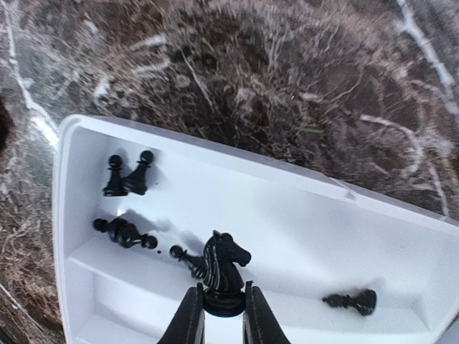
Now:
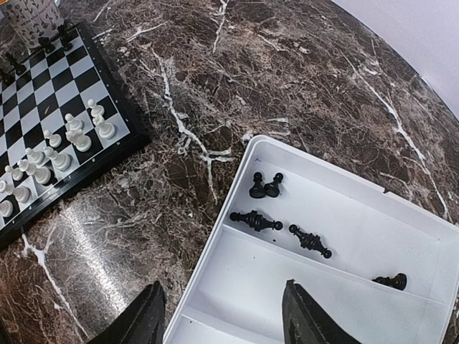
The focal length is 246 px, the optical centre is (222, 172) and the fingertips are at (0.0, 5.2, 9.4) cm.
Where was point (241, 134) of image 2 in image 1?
[92, 87]
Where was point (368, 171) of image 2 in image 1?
[337, 115]
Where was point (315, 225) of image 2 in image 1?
[225, 226]
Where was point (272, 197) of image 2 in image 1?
[138, 195]
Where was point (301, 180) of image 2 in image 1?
[188, 159]
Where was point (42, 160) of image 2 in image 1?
out of view
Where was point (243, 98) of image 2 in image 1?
[94, 22]
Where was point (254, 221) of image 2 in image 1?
[116, 238]
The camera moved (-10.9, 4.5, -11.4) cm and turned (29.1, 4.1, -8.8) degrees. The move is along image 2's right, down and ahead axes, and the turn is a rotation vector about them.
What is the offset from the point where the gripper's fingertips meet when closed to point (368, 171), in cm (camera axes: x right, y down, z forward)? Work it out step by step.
Match in image 1: (337, 115)
Lens distortion: noticeable, but triangulation still works here
Corrected for the turn = (337, 115) rotated by (-29.1, -4.1, 8.8) degrees = (317, 260)
Disparity in y = 260 - 171 = 89 px
Pixels from centre = 260 - 172 = 88 px
Depth = (focal length * move down - pixels from centre * move ahead) / disparity = (246 * 4.5 - 88 * (-11.4)) / 89 = (1107 - (-1003.2)) / 89 = 2110.2 / 89 = 23.7 cm
Right of the camera: about 16.0 cm
Down from the camera: about -0.1 cm
Offset = (right, down, depth) - fingertips = (16.0, -0.1, 23.7) - (0.0, 5.2, 9.4) = (16.0, -5.3, 14.3) cm
Would closing now pinch that exact spot? no
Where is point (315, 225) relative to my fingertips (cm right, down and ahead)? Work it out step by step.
Match in image 1: (225, 226)
Lens distortion: small
Corrected for the turn = (225, 226) rotated by (-29.1, -4.1, 8.8) degrees = (183, 388)
Disparity in y = 388 - 225 = 163 px
Pixels from centre = 388 - 172 = 216 px
Depth = (focal length * move down - pixels from centre * move ahead) / disparity = (246 * 4.5 - 216 * (-11.4)) / 163 = (1107 - (-2462.4)) / 163 = 3569.4 / 163 = 21.9 cm
Right of the camera: about 8.9 cm
Down from the camera: about 5.0 cm
Offset = (right, down, depth) - fingertips = (8.9, 5.0, 21.9) - (0.0, 5.2, 9.4) = (8.9, -0.2, 12.5) cm
Would closing now pinch that exact spot? no
